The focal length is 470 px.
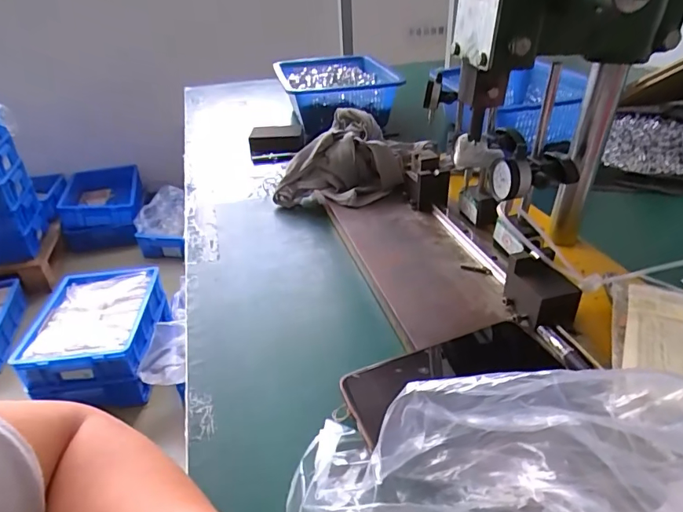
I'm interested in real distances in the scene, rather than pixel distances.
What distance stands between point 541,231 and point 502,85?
0.526 ft

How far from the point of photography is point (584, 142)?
18.52 inches

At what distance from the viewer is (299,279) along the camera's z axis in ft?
1.751

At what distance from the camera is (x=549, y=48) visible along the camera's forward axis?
387 mm

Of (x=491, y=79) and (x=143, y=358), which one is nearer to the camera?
(x=491, y=79)

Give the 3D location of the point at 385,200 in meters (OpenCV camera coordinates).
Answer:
(0.060, -0.074, 0.638)

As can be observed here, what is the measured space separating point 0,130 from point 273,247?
192.8 centimetres

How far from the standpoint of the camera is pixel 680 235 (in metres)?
0.617

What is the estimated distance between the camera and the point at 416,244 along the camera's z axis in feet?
1.771

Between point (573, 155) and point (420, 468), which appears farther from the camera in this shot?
point (573, 155)

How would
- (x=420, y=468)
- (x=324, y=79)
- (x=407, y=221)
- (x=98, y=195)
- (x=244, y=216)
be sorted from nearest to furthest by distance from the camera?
(x=420, y=468)
(x=407, y=221)
(x=244, y=216)
(x=324, y=79)
(x=98, y=195)

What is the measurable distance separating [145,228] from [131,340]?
0.884 metres

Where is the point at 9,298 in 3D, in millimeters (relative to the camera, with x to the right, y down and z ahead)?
(-1201, 152, 1715)

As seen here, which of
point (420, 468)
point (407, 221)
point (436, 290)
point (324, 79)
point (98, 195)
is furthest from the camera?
point (98, 195)

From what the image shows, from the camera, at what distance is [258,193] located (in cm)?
76.1

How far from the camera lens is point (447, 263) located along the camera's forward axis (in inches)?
19.98

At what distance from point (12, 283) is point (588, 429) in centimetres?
205.3

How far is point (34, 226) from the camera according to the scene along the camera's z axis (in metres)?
2.102

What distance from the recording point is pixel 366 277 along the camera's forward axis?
50.6cm

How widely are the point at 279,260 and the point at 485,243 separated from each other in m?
0.240

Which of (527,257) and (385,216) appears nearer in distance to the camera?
(527,257)

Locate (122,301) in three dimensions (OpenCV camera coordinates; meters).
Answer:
(-0.674, 0.142, 1.464)

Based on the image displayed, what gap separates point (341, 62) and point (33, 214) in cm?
175.7
